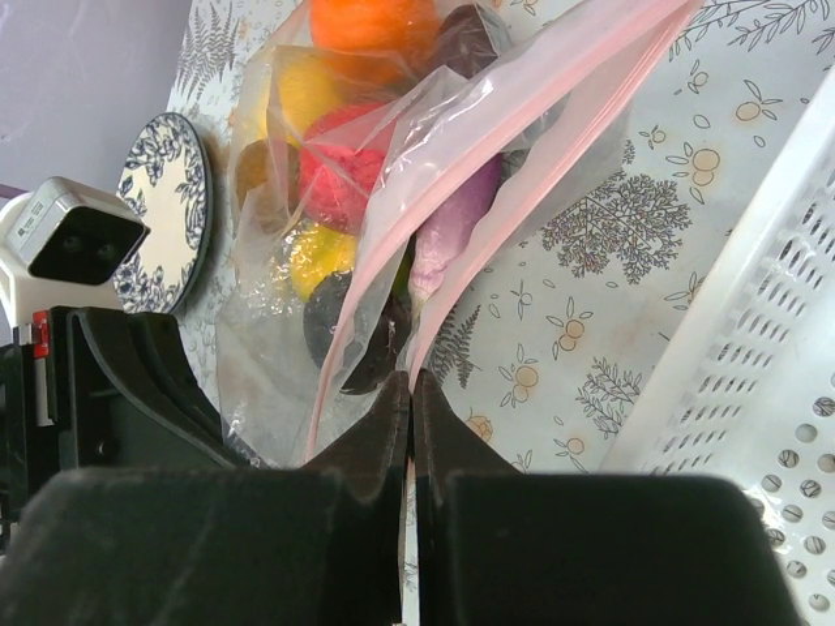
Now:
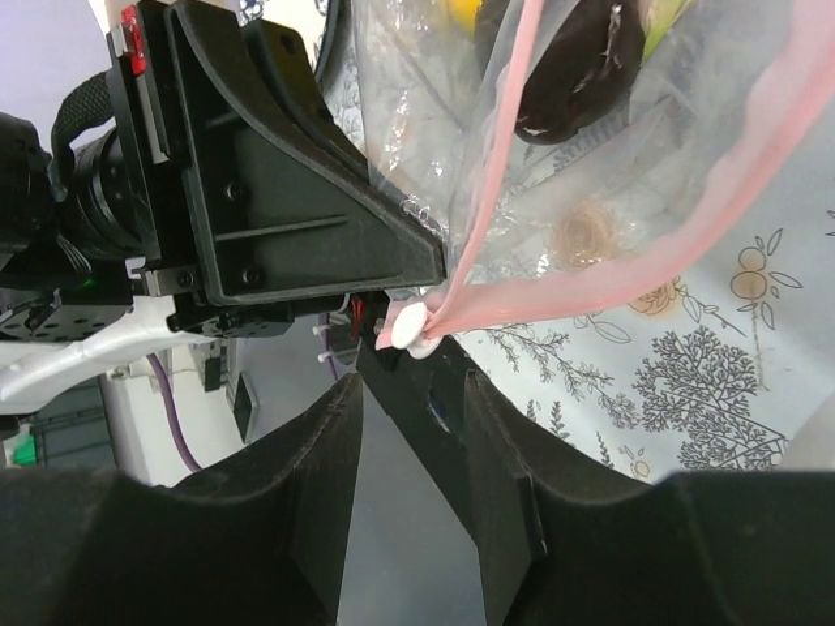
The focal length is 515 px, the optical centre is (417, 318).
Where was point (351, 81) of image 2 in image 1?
[214, 303]
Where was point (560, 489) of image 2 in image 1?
on the gripper
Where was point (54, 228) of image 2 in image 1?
out of view
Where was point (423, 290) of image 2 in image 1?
hidden
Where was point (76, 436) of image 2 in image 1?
out of view
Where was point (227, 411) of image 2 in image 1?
out of view
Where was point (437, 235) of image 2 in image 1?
hidden
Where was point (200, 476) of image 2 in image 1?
on the gripper
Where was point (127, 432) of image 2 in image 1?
out of view
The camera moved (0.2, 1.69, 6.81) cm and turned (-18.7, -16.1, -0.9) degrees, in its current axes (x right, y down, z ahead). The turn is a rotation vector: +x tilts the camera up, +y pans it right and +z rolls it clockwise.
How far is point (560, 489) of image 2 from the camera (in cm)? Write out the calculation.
In image 1: it moves with the camera, so can't triangulate
Depth by eye ≈ 6.7 cm
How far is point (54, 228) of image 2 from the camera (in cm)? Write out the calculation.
In image 1: out of view, so can't triangulate
Depth by eye ≈ 23.0 cm
